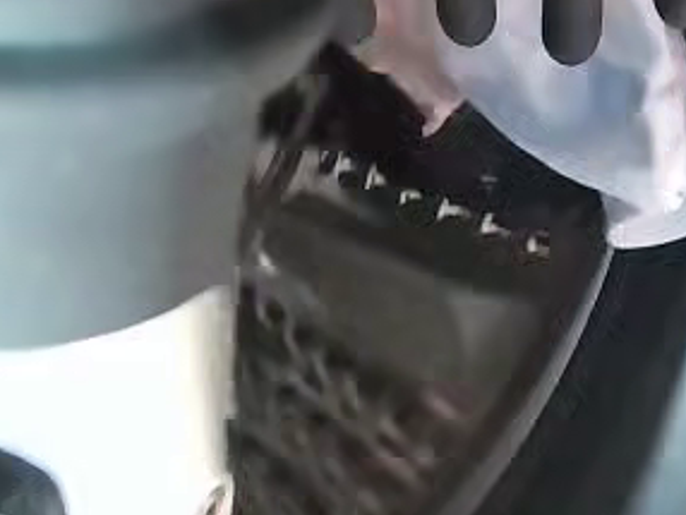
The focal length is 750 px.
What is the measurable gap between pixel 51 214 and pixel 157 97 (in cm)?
1.3

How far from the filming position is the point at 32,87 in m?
0.054

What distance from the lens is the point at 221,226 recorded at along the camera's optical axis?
0.071m

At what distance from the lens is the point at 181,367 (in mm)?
76

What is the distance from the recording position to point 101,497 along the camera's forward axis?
84 millimetres

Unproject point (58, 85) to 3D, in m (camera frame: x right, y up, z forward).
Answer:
(-0.019, 0.012, 0.055)

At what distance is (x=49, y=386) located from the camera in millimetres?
74

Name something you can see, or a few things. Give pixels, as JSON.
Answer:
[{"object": "white cloth", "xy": [584, 92]}]

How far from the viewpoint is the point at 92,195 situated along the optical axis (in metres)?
0.061

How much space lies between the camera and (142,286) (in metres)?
0.069

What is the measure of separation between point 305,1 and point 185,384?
0.038 m

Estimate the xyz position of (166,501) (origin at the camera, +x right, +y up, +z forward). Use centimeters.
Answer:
(-1.8, -2.6, 8.6)

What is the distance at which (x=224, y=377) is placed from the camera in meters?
0.082
